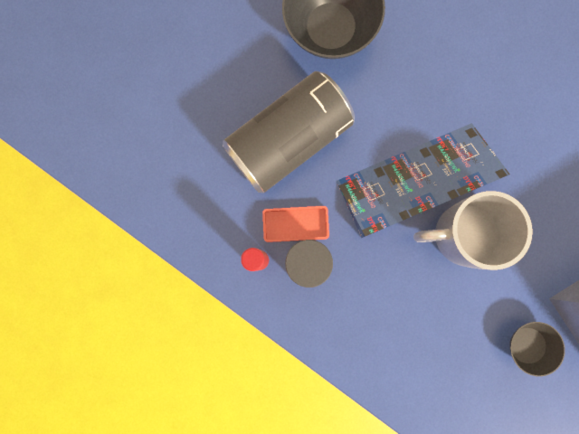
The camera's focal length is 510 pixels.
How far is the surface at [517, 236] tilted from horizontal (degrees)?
Around 89°.
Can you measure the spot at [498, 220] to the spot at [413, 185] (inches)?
Around 4 in.
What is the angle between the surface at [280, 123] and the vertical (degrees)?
Around 82°.
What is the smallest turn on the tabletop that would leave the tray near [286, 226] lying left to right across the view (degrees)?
Around 3°.
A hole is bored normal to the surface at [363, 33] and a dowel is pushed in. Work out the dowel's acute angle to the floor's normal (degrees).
Around 51°.
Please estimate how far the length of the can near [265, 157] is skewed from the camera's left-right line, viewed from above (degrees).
Around 38°.
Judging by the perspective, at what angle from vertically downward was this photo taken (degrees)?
Around 5°.
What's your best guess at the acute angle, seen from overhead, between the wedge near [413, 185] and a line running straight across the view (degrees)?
Around 23°.
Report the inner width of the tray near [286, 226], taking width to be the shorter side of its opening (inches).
Around 1 in.
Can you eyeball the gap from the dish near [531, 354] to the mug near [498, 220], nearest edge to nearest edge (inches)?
Around 3 in.
